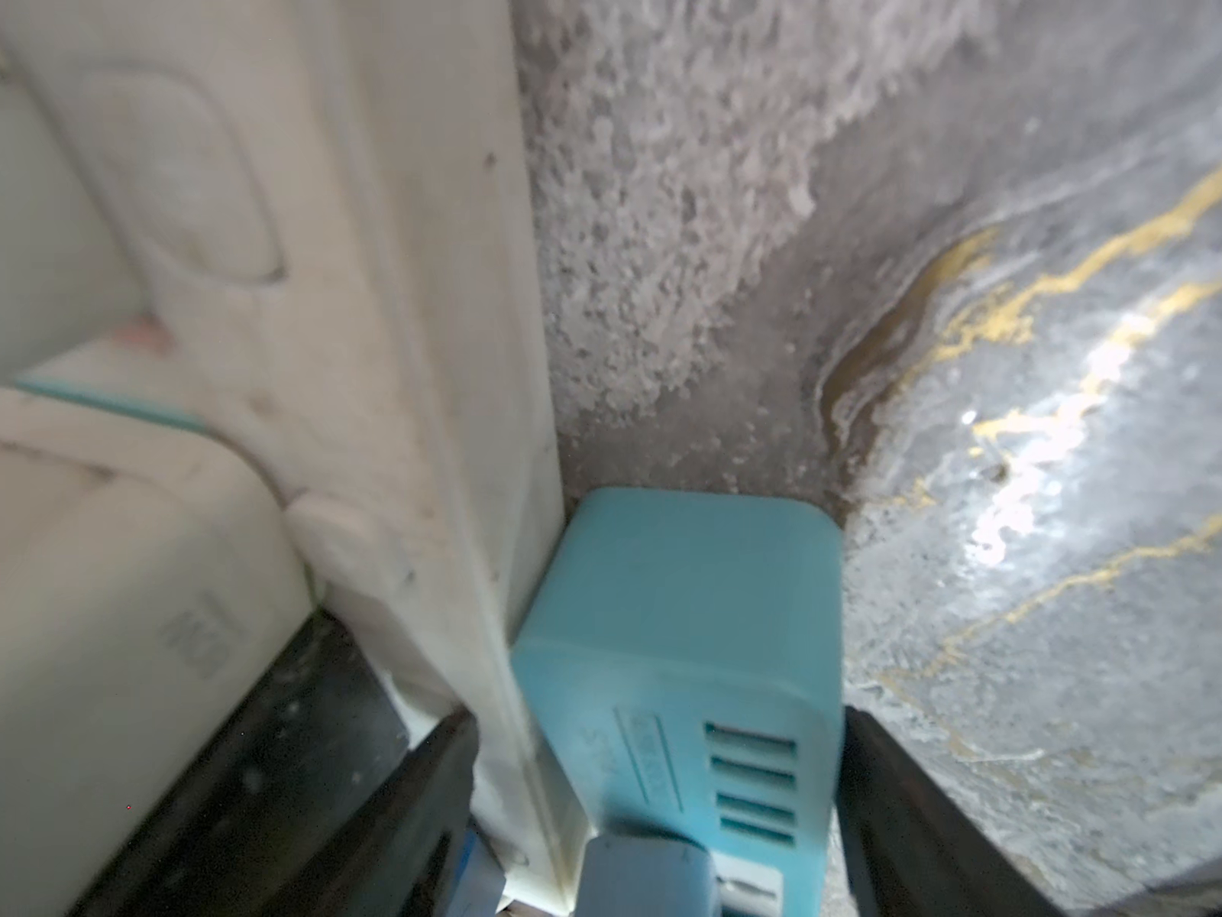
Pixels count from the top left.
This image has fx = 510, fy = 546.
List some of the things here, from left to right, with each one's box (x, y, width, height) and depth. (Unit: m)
- black plastic object: [263, 711, 215, 206]; 0.065 m
- black plastic object: [837, 707, 224, 210]; 0.066 m

